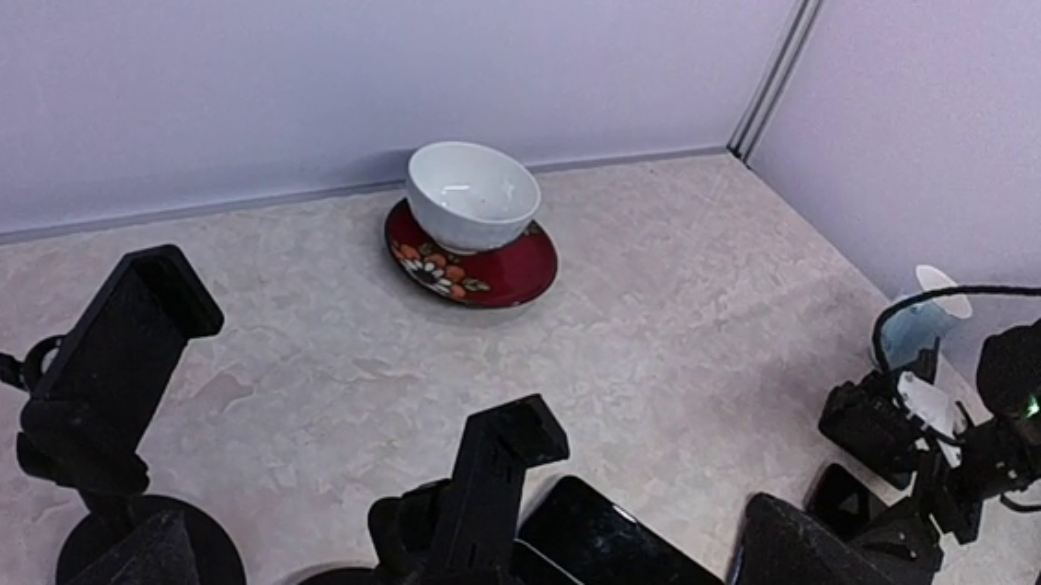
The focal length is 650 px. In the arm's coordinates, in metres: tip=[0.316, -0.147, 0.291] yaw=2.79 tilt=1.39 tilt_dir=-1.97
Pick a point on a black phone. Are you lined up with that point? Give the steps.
Black phone: at (589, 536)
Where the gripper would land if lowered vertically: below the image
Offset right in the image ~ 0.149 m
Offset up in the image ~ 0.144 m
Image right, in the arm's axes = (cos(yaw), sin(yaw)) = (cos(2.79), sin(2.79)) = (-0.939, 0.344)
Image up, in the arm's axes = (-sin(yaw), cos(yaw)) = (-0.344, -0.939)
Move = offset right * image right + offset up * image up = 0.149 * (-0.939, 0.344) + 0.144 * (-0.344, -0.939) = (-0.189, -0.084) m
New position = tip + move = (0.316, -0.147) + (-0.189, -0.084) = (0.127, -0.231) m
Length of the move = sqrt((-0.189)**2 + (-0.084)**2) = 0.207 m
Lined up (within 0.02 m)? 0.207 >= 0.02, so no
